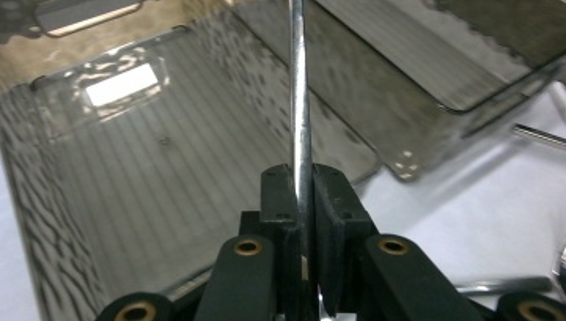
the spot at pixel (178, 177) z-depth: 24 cm
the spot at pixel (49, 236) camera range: 16 cm
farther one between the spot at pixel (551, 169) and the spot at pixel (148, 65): the spot at pixel (148, 65)
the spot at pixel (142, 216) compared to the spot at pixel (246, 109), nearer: the spot at pixel (142, 216)
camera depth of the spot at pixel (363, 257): 7 cm
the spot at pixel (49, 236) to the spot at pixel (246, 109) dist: 17 cm
